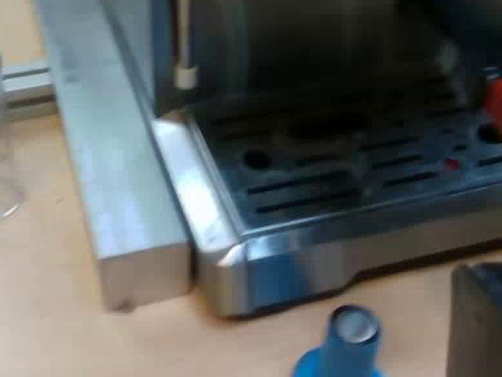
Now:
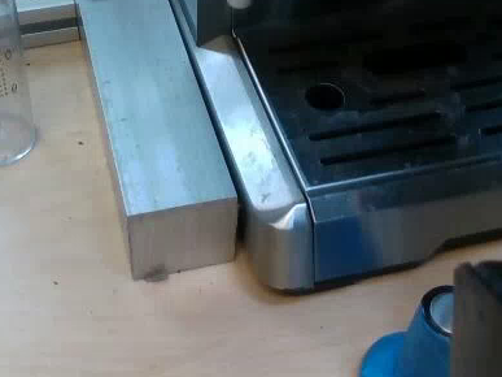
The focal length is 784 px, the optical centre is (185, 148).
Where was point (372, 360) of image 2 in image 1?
[300, 370]
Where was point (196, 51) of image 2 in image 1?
[154, 123]
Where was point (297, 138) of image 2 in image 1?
[236, 192]
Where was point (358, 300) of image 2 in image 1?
[289, 323]
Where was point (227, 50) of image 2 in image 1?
[179, 121]
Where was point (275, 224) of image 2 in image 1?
[219, 262]
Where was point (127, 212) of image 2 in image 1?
[99, 256]
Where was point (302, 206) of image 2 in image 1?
[239, 247]
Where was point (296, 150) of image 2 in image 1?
[235, 202]
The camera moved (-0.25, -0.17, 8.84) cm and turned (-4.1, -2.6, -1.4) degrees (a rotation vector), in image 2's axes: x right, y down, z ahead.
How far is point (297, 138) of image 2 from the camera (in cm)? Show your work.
Match in image 1: (236, 192)
Lens distortion: small
Without the rotation = (236, 192) rotated by (4.1, 2.6, 1.4) degrees = (271, 138)
Parallax in x = 271 - 297 = -26 px
Pixels from centre = 271 - 185 = 86 px
Depth = (focal length * move right - pixels from centre * move ahead) / parallax = (784 * (-0.25) - 86 * 8.84) / (-26) = (-196 - 760.24) / (-26) = -956.24 / (-26) = 36.8 cm
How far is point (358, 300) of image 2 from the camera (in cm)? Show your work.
Match in image 1: (289, 323)
Lens distortion: small
Without the rotation = (289, 323) rotated by (4.1, 2.6, 1.4) degrees = (320, 269)
Parallax in x = 320 - 358 = -38 px
Pixels from centre = 320 - 185 = 135 px
Depth = (focal length * move right - pixels from centre * move ahead) / parallax = (784 * (-0.25) - 135 * 8.84) / (-38) = (-196 - 1193.4) / (-38) = -1389.4 / (-38) = 36.6 cm
